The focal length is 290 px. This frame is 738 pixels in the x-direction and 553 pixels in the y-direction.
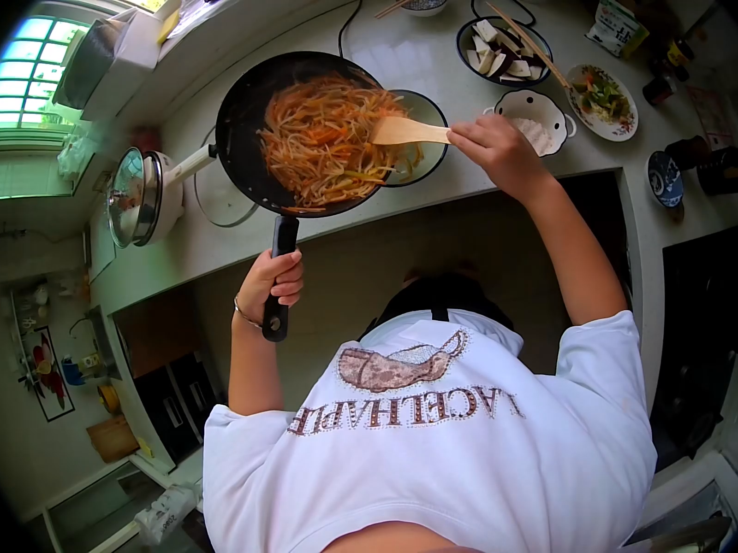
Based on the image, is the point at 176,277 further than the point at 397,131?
Yes

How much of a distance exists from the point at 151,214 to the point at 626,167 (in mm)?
1108

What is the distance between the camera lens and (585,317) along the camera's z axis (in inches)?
10.26

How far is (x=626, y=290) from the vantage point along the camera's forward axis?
0.456 m

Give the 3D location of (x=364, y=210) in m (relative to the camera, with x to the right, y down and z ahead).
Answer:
(-0.008, -0.124, 0.530)

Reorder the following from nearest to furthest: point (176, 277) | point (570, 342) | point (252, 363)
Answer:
point (570, 342)
point (252, 363)
point (176, 277)

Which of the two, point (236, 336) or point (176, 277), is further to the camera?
point (176, 277)

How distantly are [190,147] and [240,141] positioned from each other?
2.040 feet

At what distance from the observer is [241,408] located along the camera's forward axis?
35.2 centimetres

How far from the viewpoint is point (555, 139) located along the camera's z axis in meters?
0.376

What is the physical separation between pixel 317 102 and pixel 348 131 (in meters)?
0.072

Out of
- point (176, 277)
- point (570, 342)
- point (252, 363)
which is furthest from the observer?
point (176, 277)

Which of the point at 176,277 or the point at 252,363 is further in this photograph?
the point at 176,277

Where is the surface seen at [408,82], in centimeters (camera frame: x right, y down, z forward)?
(27.8, -145.2, 176.2)

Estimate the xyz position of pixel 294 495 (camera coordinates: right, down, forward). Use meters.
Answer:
(-0.064, 0.181, 0.178)

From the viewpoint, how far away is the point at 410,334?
403mm

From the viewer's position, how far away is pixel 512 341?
455 millimetres

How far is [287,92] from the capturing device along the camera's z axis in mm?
371

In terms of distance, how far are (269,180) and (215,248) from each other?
41.6cm

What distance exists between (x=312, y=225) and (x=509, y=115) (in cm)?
43.9

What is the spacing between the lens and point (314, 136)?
390 millimetres

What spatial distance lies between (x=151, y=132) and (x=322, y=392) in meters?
1.150

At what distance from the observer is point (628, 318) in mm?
212
